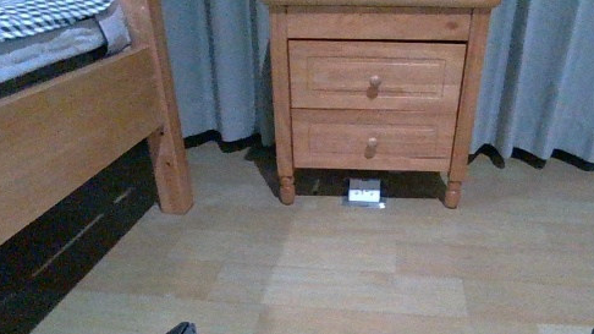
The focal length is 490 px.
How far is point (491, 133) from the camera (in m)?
1.435
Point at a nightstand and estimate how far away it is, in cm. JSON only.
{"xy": [375, 66], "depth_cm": 105.9}
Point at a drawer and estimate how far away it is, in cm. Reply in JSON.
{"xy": [335, 75], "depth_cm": 107.4}
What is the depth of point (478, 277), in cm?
99.7
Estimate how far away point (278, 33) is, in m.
1.027
